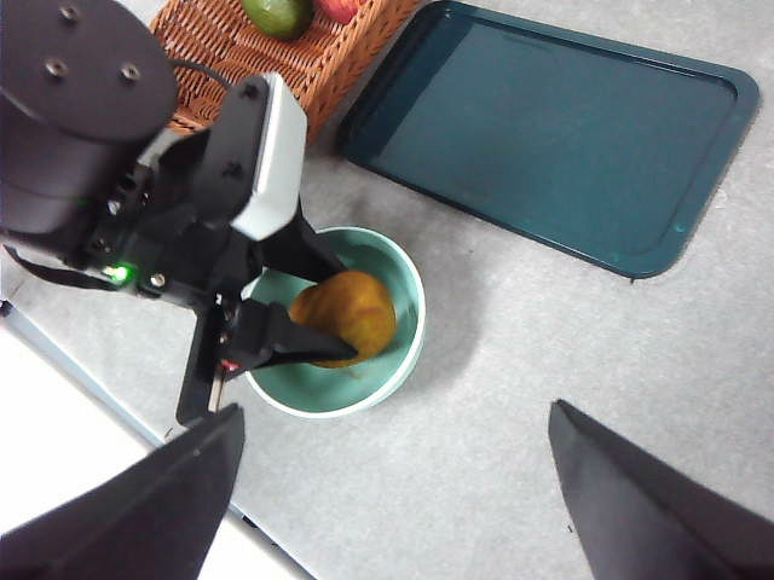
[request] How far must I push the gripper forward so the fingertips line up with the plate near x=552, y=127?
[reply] 0.303 m
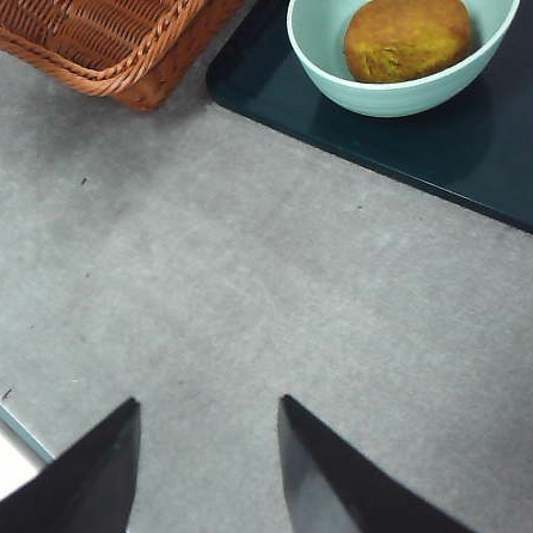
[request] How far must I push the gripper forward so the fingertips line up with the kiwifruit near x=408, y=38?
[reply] 0.224 m
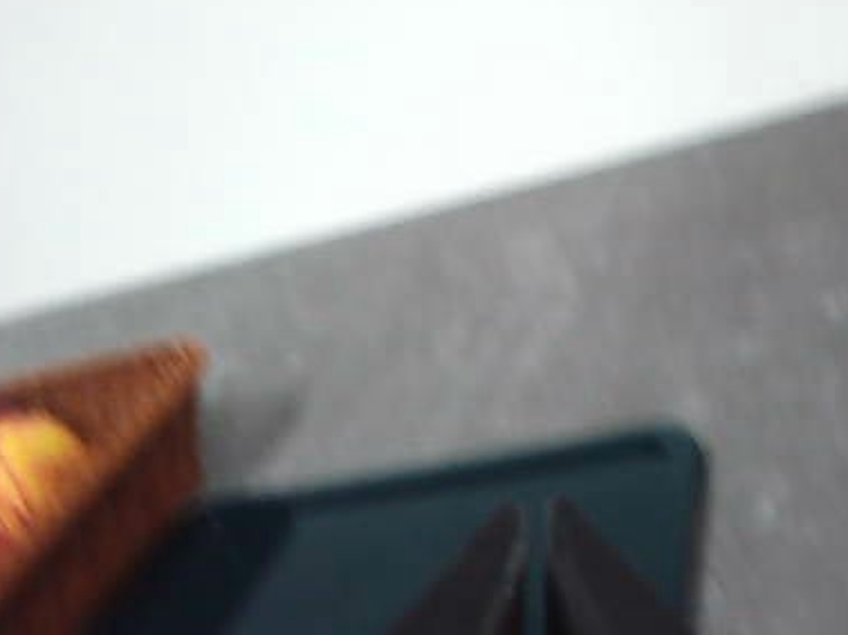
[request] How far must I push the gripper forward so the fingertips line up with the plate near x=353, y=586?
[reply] 0.233 m
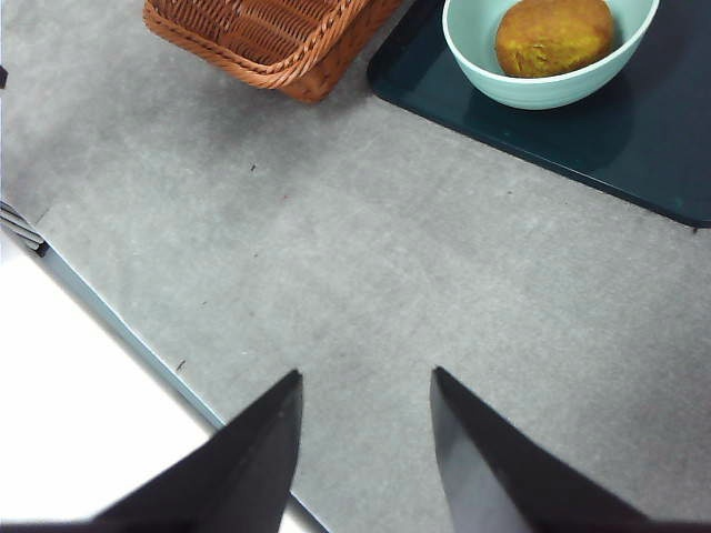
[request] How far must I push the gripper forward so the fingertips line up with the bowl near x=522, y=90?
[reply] 0.205 m
